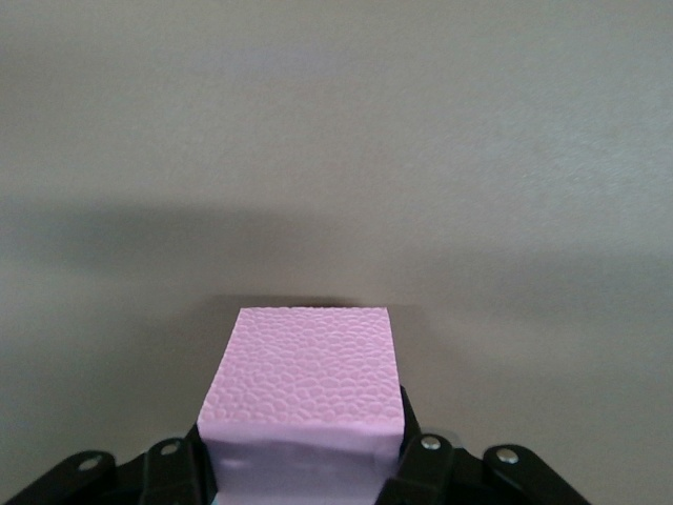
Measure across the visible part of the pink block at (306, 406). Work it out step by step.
Physical span ≈ 5.6 cm
Edges: (203, 406), (402, 406)
Apparent span = 402 - 203 = 199 px
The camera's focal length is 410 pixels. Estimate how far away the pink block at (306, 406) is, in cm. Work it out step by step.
Depth = focal length · physical span / apparent span = 410 · 5.6 / 199 = 11.5 cm
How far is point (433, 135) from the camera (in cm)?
18.3
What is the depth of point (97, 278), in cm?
20.3
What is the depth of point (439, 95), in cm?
18.0
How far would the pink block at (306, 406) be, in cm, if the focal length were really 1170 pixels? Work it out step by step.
Depth = focal length · physical span / apparent span = 1170 · 5.6 / 199 = 32.9 cm
